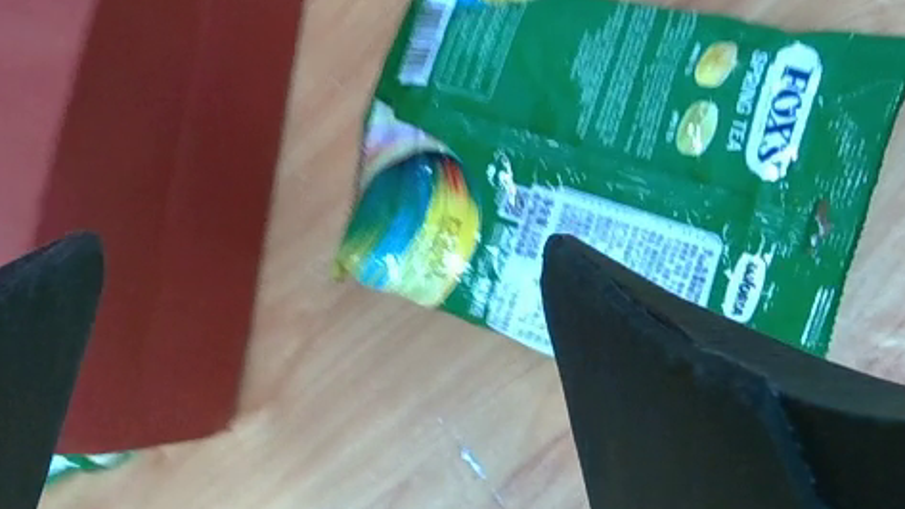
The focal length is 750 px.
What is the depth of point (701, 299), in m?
0.242
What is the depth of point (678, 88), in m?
0.249
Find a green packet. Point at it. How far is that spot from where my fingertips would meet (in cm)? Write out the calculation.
Where the fingertips would meet: pixel (317, 256), depth ≈ 14.9 cm
Green packet: pixel (697, 144), depth ≈ 24.3 cm
Forward = object depth − fingertip depth = 24.3 − 14.9 = 9.4 cm
Right of the fingertips ≈ 12.1 cm
Down from the fingertips ≈ -2.4 cm
Distance = √(forward² + right² + down²) = √(9.4² + 12.1² + (-2.4)²) = 15.5 cm
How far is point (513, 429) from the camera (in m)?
0.274
